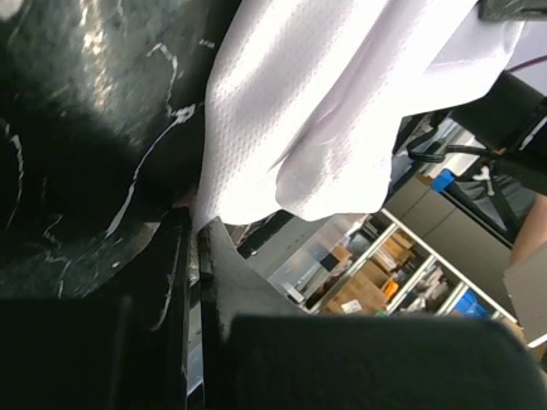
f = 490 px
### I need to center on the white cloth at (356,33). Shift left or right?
right

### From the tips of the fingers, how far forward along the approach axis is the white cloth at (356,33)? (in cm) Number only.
0.8

